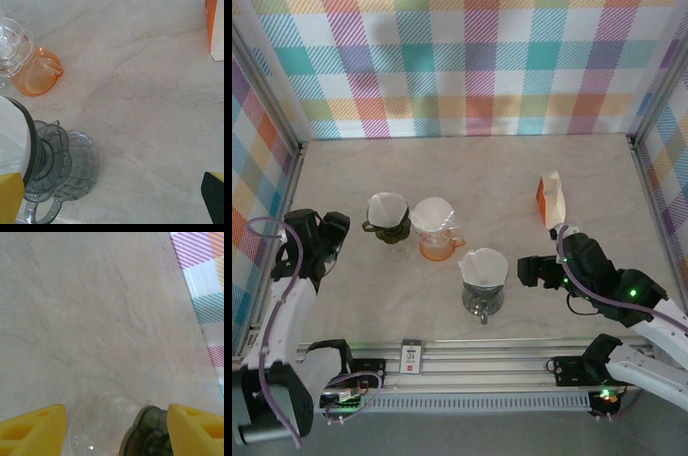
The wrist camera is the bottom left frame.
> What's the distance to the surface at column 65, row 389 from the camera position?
236 millimeters
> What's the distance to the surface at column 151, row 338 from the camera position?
371 millimeters
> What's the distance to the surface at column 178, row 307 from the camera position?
457 millimeters
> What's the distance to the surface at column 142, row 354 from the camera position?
350 millimeters
